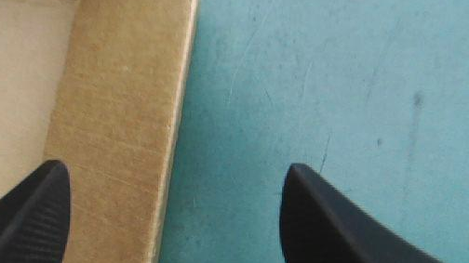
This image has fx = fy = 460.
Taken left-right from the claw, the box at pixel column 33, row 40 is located 9.9 centimeters left.
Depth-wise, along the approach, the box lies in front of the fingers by 21.2 centimeters.
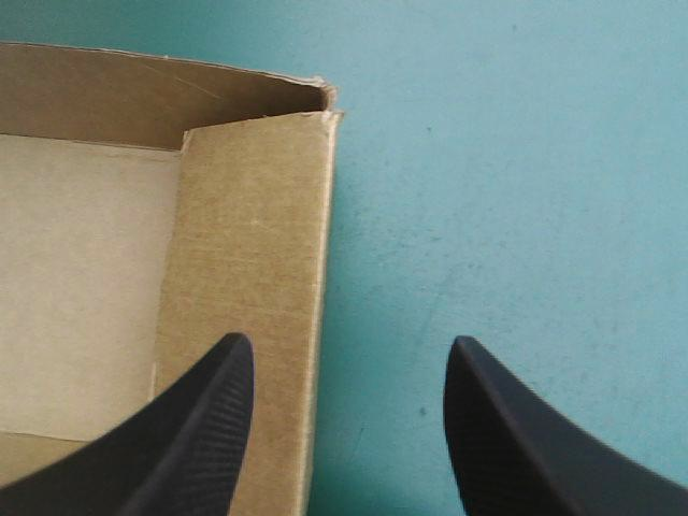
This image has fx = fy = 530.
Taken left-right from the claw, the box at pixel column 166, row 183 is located 11.1 centimeters left.
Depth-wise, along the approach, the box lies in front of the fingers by 21.6 centimeters.
